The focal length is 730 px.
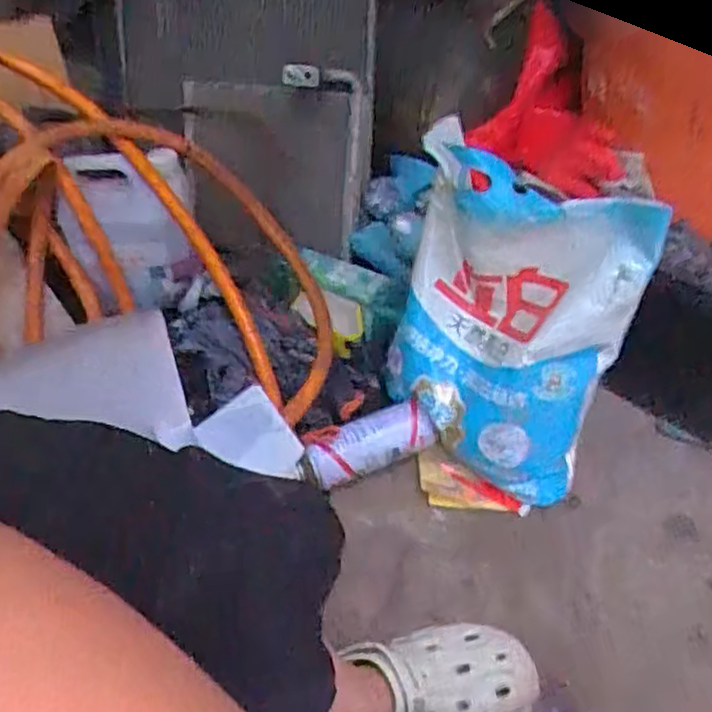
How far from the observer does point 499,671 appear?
0.634 m

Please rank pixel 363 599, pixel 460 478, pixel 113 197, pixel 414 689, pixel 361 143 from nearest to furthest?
pixel 414 689
pixel 363 599
pixel 460 478
pixel 113 197
pixel 361 143

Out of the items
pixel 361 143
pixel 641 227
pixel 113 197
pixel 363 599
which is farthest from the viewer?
pixel 361 143

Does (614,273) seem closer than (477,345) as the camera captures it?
Yes

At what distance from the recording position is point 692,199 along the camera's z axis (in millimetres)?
1122

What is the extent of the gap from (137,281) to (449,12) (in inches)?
22.23

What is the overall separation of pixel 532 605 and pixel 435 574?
10.4 cm

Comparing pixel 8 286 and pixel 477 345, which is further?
pixel 8 286

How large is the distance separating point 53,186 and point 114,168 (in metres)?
0.079

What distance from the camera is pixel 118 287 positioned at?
1037 millimetres

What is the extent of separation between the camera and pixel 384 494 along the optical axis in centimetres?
84.5

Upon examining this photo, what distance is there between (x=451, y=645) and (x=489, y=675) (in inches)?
1.63

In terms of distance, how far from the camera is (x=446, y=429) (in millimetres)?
833

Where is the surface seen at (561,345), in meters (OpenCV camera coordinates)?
(0.211, -0.011, 0.745)

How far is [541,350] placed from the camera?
0.748 m

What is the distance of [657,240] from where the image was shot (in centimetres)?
67.0

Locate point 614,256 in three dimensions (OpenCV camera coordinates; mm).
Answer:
(249, -96, 698)

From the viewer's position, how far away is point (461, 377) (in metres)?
0.827

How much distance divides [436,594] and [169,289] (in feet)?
1.718

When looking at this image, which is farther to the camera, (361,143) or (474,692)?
(361,143)

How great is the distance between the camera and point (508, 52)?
1143 millimetres

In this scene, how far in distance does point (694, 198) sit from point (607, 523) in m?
0.587

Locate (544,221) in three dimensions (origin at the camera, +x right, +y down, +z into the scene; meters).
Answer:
(0.186, -0.133, 0.716)
